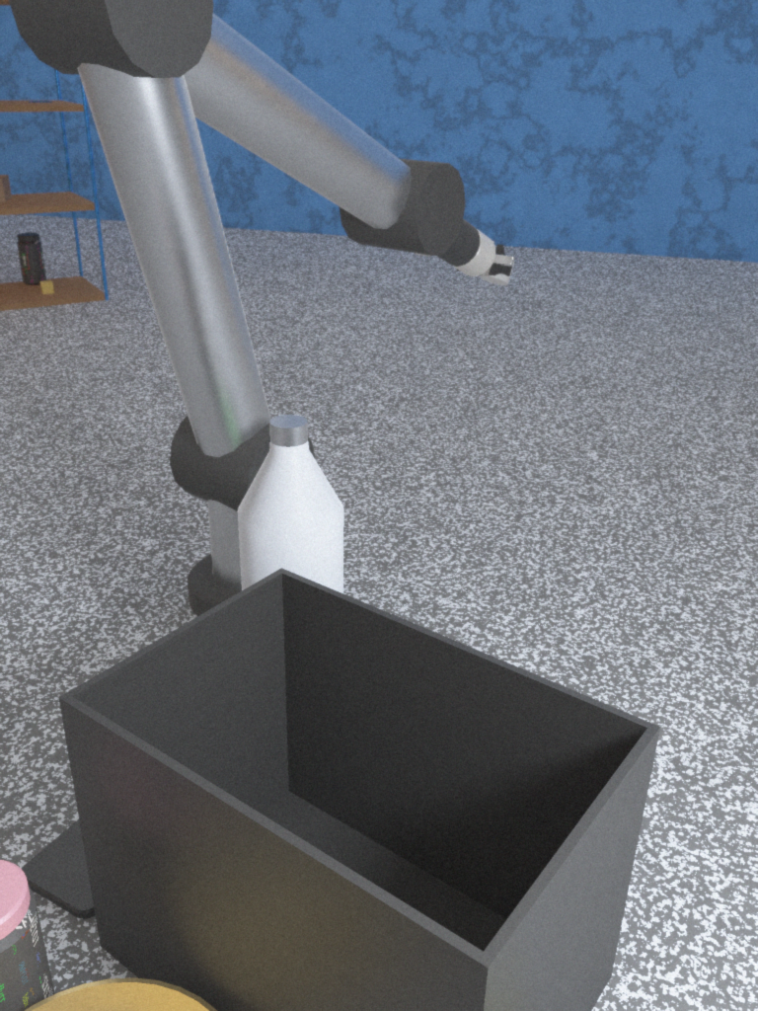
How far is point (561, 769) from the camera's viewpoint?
0.587m

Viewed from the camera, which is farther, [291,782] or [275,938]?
[291,782]

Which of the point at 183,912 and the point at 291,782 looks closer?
the point at 183,912

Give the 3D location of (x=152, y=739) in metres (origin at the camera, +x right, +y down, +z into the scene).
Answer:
(-0.155, 0.160, 0.621)

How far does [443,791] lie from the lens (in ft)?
2.176

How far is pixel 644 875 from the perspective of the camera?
71.3cm

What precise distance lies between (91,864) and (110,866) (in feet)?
0.082

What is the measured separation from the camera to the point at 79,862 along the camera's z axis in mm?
703

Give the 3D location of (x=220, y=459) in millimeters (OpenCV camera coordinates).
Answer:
(-163, -47, 936)

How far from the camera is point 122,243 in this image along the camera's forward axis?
120.41 inches

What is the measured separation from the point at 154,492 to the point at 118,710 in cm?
76.6

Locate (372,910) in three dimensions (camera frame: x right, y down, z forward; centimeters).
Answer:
(-0.3, 19.1, 42.8)

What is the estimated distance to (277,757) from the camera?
2.475 ft

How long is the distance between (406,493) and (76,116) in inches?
106.54

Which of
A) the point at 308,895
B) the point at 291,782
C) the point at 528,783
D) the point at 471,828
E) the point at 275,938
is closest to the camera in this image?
the point at 308,895

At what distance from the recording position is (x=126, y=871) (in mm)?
577

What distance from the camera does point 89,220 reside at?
346.2 centimetres

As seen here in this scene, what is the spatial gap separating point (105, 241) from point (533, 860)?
289.8 cm

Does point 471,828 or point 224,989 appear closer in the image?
point 224,989

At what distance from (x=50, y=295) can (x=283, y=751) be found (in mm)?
1886

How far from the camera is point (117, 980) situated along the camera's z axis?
0.565 metres

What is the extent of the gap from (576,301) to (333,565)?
187.4cm

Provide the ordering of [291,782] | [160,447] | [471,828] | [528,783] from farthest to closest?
[160,447], [291,782], [471,828], [528,783]
